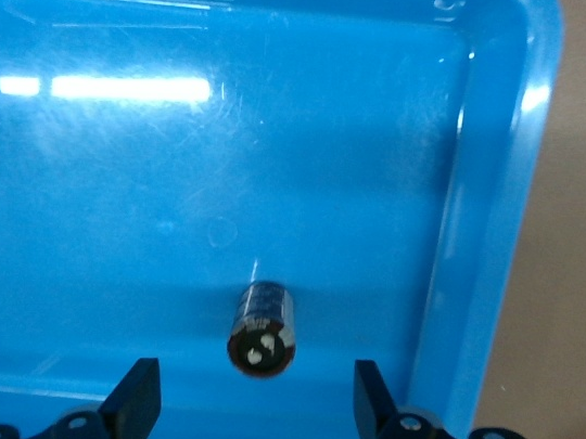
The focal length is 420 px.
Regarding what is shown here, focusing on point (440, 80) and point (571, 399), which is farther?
point (571, 399)

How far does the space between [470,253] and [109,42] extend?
0.659 ft

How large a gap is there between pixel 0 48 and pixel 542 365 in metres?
0.332

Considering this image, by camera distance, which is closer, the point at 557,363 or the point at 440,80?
the point at 440,80

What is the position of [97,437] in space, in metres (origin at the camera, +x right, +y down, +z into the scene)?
(-0.048, 0.054, 0.100)

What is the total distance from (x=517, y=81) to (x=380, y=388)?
143mm

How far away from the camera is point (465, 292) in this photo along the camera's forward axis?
0.210 meters

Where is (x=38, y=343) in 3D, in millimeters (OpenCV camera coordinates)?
(-144, 70, 231)

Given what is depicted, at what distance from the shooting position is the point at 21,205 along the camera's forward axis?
0.213 meters

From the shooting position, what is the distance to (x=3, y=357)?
0.232 metres

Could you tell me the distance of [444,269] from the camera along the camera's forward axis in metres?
0.222

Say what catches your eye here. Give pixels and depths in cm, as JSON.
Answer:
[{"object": "capacitor", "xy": [263, 343], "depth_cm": 18.2}]

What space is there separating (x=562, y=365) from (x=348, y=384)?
126mm

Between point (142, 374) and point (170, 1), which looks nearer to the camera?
point (142, 374)

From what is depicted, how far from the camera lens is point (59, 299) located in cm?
22.5

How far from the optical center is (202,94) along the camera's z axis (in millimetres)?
204

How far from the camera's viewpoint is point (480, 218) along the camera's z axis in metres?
0.203

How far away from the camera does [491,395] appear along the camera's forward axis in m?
0.249
